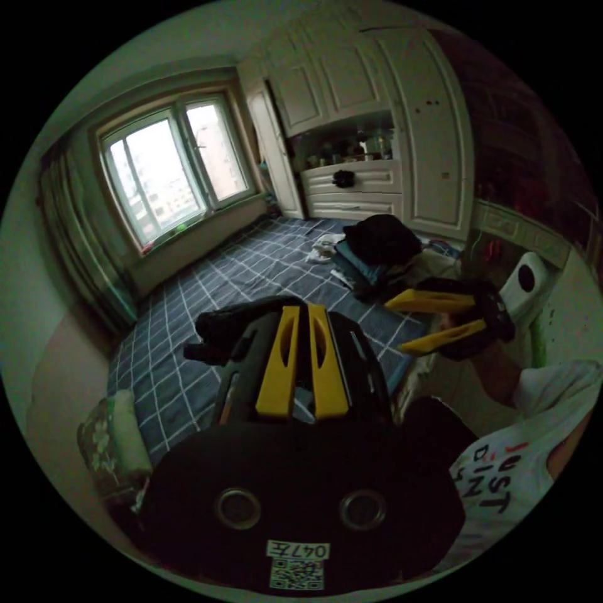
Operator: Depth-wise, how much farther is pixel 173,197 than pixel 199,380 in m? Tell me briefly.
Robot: 0.87 meters more distance.
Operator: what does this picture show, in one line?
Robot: A fisheye view of a bedroom with two black-and-yellow grippers in front of a bed that has clothes piled on it.
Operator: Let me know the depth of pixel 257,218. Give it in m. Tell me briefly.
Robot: It's about 2.06 meters away.
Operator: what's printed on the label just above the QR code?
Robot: 047左, shown upside down
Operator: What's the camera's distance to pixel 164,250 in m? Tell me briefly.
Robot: 1.45 meters, roughly.
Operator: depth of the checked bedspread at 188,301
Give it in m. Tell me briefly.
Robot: Approximately 1.19 meters.
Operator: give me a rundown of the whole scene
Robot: It's a dim bedroom seen through a fisheye lens, with a bed under a dark grid-patterned cover and a pile of dark clothes near its far side. Behind the bed are a bright window with a curtain and a pale built-in cabinet with an open shelf. A black gripper with yellow fingers is in the foreground, and a person in a light printed shirt is on the right with a second similar gripper.
